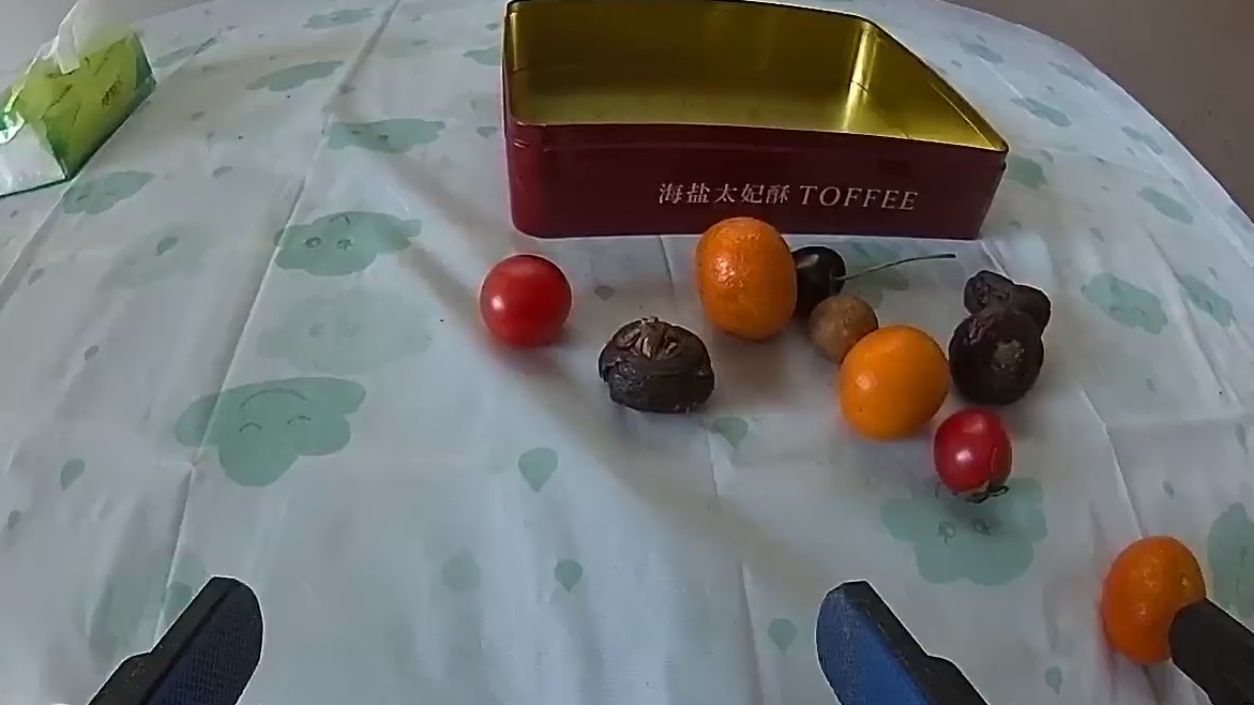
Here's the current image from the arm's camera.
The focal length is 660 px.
Would you mind estimating how wide the dark brown wrinkled fruit at (655, 364) is (cm)?

approx. 3.5 cm

I'm trying to figure out if the small orange at (745, 272) or the green tissue pack is closer to the camera. Which?

the small orange

